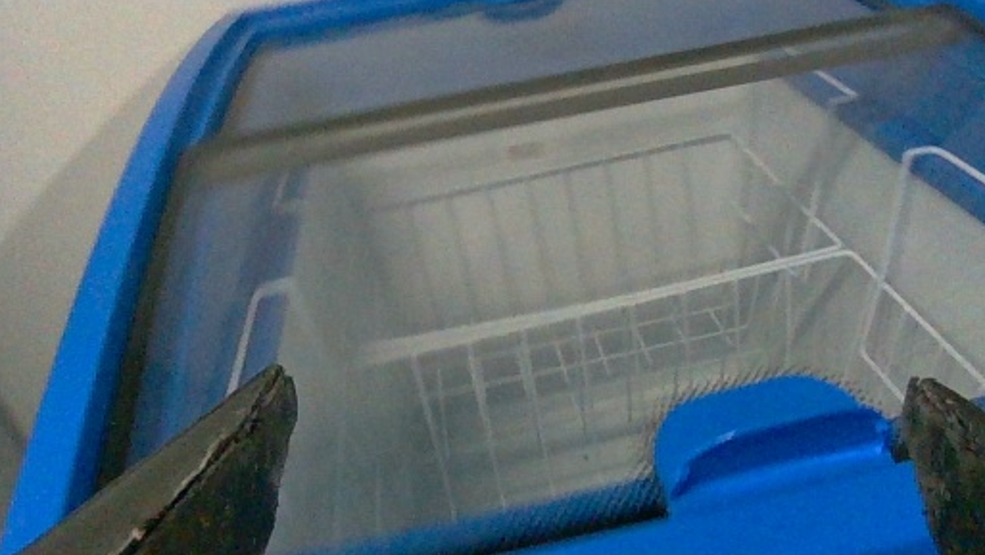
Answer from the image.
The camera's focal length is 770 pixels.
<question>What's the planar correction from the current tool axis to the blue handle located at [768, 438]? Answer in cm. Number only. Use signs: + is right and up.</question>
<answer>[6.9, -11.2]</answer>
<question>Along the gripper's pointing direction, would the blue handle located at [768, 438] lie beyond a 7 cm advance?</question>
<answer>Yes</answer>
